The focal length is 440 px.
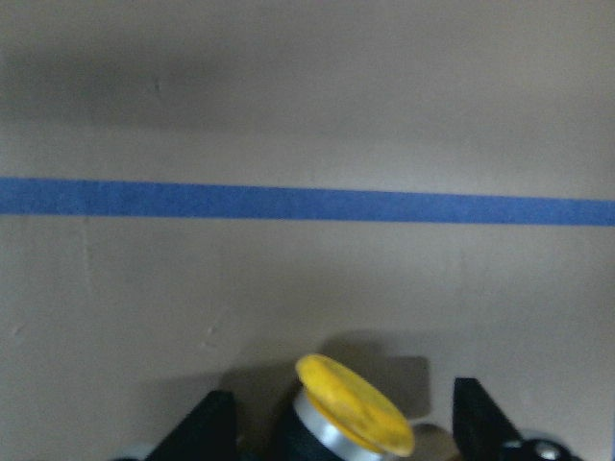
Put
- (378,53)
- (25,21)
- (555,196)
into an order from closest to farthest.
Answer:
1. (25,21)
2. (378,53)
3. (555,196)

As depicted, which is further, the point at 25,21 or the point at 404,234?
the point at 404,234

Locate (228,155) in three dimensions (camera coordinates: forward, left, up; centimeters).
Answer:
(13.5, 2.5, 2.3)

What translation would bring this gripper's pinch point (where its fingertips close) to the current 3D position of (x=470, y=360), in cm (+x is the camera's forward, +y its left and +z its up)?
(0.0, -4.6, 1.1)

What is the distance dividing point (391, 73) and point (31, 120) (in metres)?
0.108

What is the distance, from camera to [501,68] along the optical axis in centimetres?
15.8

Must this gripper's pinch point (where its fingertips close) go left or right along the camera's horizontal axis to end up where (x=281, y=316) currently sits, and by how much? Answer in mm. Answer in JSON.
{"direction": "left", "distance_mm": 22}

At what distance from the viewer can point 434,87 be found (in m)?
0.151

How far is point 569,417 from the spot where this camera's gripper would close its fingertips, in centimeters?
9.2

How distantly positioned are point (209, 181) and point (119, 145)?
0.027 metres

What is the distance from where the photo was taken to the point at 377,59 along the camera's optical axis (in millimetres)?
145

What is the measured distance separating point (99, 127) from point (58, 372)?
70 millimetres

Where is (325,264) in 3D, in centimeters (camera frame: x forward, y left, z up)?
(14.5, -0.4, -1.1)

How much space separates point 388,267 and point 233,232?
0.174 ft

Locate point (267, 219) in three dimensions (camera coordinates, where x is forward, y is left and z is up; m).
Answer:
(0.139, 0.014, 0.003)

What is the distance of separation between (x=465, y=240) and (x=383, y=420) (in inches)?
2.81

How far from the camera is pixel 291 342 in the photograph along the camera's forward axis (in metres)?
0.143

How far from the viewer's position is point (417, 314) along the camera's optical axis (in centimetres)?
15.4

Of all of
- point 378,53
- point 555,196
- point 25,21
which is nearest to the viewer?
point 25,21

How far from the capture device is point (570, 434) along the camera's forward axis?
0.175m

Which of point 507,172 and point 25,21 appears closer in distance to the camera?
point 25,21

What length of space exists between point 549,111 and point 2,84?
0.177m

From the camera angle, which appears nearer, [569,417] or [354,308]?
[354,308]

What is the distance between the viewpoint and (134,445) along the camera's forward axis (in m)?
0.132

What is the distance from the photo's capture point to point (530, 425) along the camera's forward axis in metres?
0.170

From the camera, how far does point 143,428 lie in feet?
0.435
